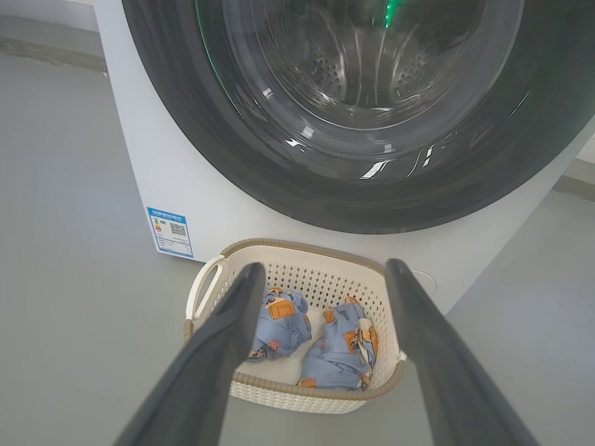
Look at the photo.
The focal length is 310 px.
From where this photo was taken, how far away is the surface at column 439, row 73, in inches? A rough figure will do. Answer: About 13 inches.
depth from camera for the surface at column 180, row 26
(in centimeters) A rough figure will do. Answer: Estimated at 31 centimeters.
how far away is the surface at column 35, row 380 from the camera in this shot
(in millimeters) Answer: It's roughly 444 millimeters from the lens.
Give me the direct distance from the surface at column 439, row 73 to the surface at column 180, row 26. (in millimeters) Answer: 276 millimeters or so.
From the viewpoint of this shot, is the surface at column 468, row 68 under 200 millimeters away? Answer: Nope
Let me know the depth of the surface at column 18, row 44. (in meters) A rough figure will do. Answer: Roughly 1.18 meters.
